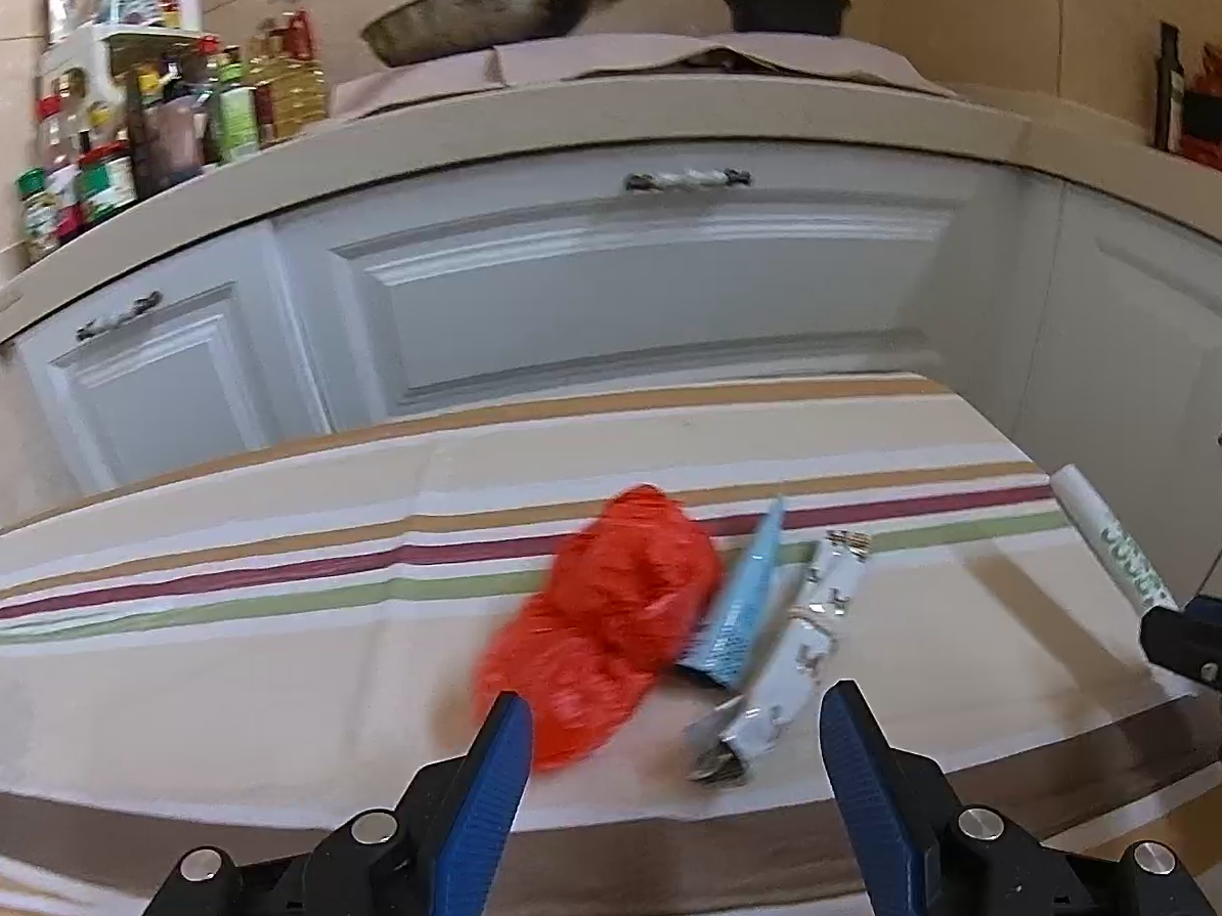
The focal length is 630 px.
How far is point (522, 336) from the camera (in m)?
0.581
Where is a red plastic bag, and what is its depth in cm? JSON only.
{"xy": [623, 601], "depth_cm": 16.1}
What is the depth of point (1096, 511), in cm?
18.3
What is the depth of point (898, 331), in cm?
67.2
